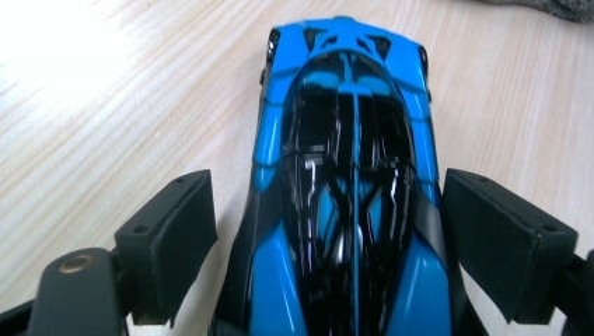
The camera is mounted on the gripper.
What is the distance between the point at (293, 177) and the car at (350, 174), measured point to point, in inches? 0.7 inches
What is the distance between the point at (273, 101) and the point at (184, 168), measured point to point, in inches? 1.9 inches
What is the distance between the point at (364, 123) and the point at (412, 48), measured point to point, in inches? 2.1 inches
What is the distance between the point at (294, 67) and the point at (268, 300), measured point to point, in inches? 3.2 inches
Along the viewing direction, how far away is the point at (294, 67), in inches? 4.5 inches
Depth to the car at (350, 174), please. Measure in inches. 3.5 inches
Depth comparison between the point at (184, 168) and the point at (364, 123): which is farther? The point at (184, 168)
